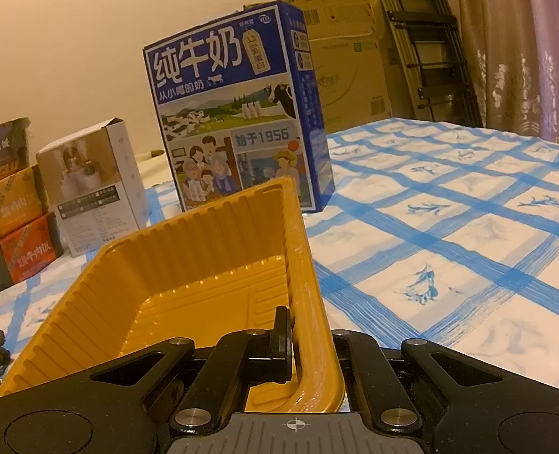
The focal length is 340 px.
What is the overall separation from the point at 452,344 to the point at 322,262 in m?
0.160

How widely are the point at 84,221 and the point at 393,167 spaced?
515mm

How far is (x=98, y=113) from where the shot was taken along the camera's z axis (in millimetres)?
1139

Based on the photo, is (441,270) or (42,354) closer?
(42,354)

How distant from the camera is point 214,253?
0.303 metres

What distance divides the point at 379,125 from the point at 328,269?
73.2 centimetres

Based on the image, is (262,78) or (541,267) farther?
(262,78)

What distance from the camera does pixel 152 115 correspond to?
48.32 inches

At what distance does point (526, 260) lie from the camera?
0.835 feet

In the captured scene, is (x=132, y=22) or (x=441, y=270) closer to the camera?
(x=441, y=270)

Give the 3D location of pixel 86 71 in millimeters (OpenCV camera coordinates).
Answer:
(-724, -578, 1070)

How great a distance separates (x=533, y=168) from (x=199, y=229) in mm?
497

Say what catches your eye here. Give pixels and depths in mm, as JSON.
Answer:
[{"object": "blue milk carton", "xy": [240, 110], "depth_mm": 439}, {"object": "ribbed yellow plastic tray", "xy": [212, 264], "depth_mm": 306}, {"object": "blue-and-white checked tablecloth", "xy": [484, 236], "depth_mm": 309}]

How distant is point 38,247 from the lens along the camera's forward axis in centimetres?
49.5

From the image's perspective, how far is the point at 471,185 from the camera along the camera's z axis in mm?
435

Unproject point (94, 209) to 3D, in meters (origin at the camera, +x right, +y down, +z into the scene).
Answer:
(-0.288, -0.028, 0.492)

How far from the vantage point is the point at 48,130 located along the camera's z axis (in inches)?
42.10

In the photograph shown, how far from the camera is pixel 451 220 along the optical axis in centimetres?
35.7
